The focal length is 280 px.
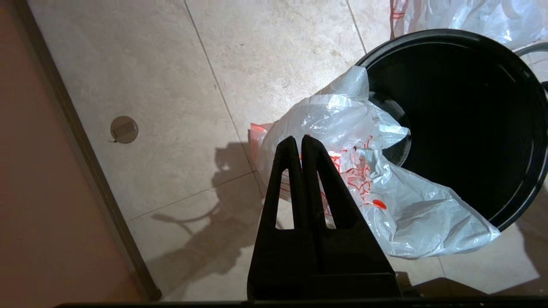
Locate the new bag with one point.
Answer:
[363, 179]

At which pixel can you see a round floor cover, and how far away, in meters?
(123,129), 0.584 meters

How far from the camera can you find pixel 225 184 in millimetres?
602

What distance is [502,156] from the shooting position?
0.348m

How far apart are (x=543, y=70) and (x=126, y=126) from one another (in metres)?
0.862

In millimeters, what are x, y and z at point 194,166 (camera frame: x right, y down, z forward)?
(-165, 16, 600)

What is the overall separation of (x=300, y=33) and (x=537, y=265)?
710 mm

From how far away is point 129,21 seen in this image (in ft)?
1.820

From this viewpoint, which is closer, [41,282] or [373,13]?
[41,282]

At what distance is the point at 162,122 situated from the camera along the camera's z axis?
581 mm

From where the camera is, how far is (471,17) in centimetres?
44.6

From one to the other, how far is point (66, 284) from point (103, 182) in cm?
21.8

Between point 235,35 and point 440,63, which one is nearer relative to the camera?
point 440,63

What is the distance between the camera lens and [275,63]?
0.565 m

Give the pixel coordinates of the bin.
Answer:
(471, 128)

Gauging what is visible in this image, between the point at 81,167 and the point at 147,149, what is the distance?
4.88 inches

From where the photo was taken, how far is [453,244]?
0.315 meters

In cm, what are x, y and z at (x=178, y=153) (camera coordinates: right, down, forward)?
(-19.8, -1.1, 59.5)

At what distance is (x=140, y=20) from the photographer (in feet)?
1.819
